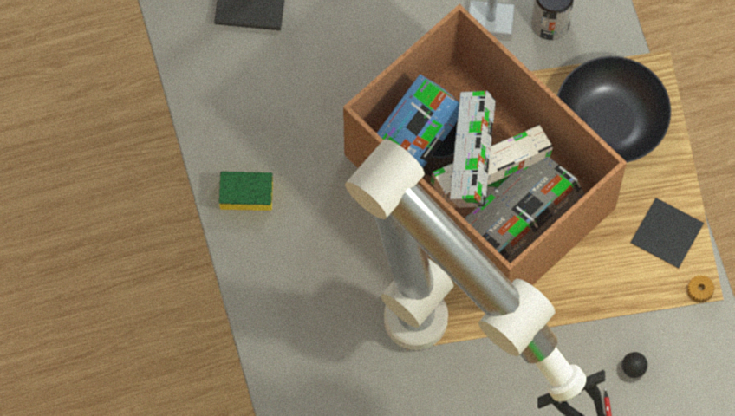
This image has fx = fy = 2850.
Give me the depth of the tile at (666, 232). Report lengths in meters.
Answer:
It's about 4.71 metres away.
depth of the ball at (634, 365)
Report lengths in meters.
Answer:
It's 4.60 metres away.
how far away is the surface at (210, 23) from the camera in this shot
Report lengths in meters.
Answer:
Estimated at 4.84 metres.
How far into the scene is the sponge at (245, 191), counting from the camera? Report lengths in meters.
Answer:
That's 4.71 metres.
What's the depth to the bowl at (620, 104)? Report lengths in meters.
Answer:
The camera is 4.79 metres from the bowl at (620, 104).
